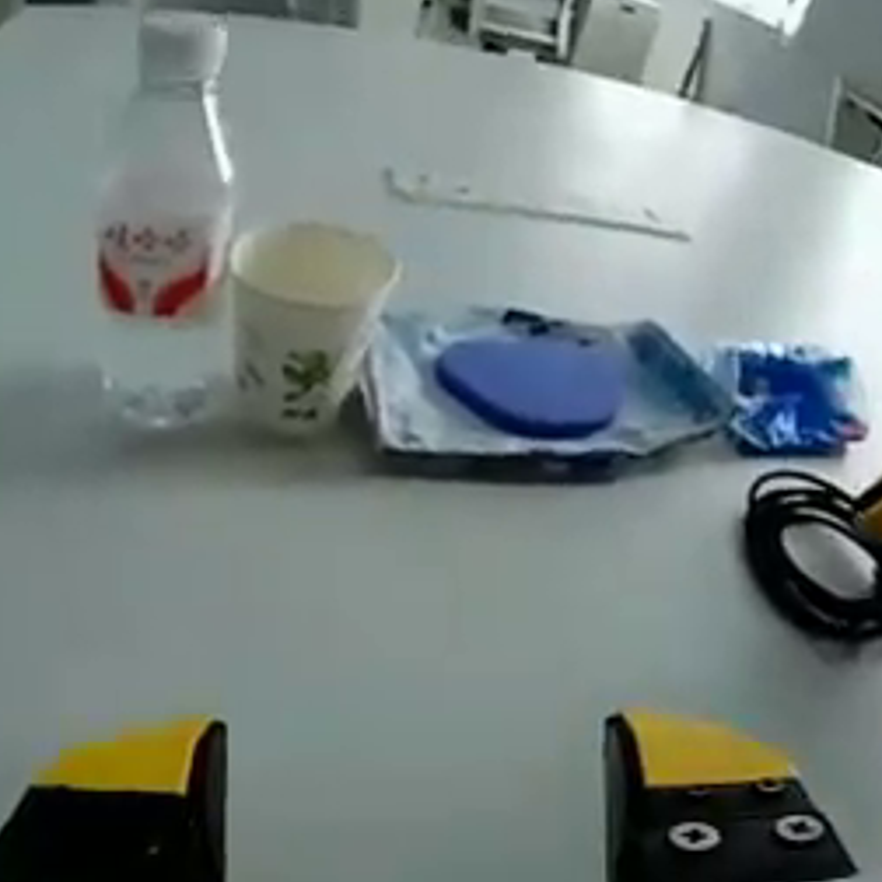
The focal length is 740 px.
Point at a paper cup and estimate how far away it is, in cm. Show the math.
Position in the image: (313, 285)
Endpoints: (313, 225), (313, 432)
Size in the image = 432 - 225 = 207 px
Actual size ≈ 9.3 cm
Distance = focal length * actual size / size in the image = 740 * 9.3 / 207 = 33.2 cm
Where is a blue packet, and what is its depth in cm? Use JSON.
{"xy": [796, 390], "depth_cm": 45.1}
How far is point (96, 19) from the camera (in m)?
0.834
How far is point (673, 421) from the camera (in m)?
0.395
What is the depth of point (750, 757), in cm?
8.9
